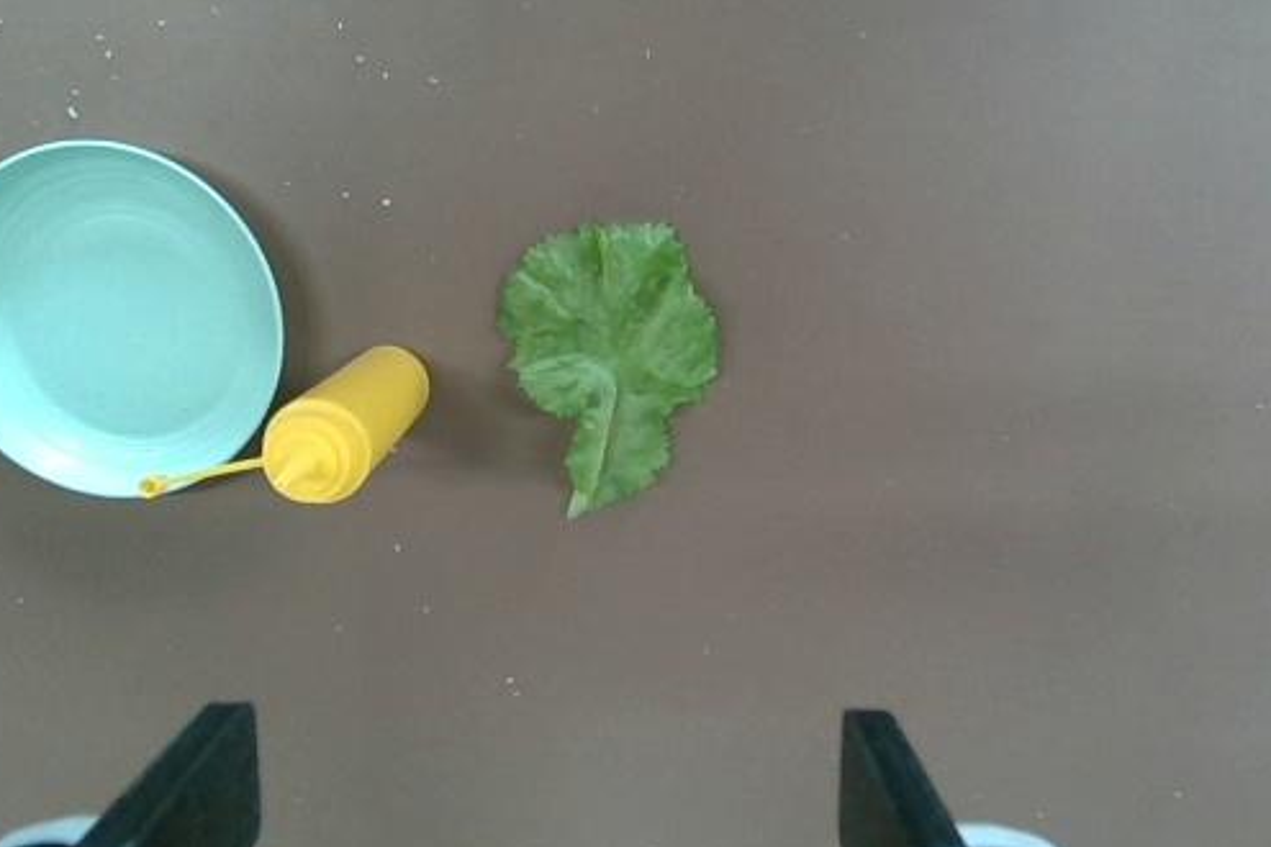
> Which is narrower when measured in real life, the plate at (101, 291) or the leaf at (604, 316)?
the leaf
> Along the horizontal axis of the image, is the leaf at (604, 316) left or right of the plate at (101, 291)?
right
